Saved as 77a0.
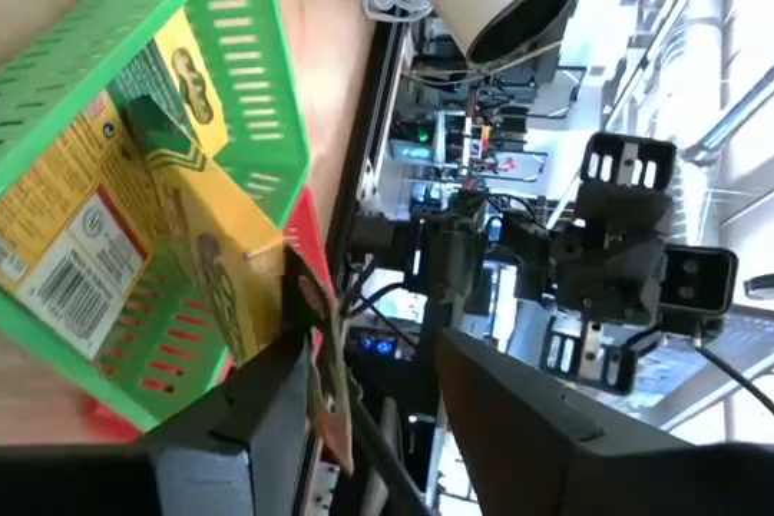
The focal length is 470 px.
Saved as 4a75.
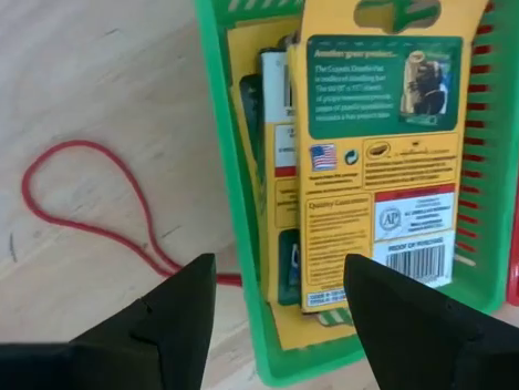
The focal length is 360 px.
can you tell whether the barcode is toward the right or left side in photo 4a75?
right
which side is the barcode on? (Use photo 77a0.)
left
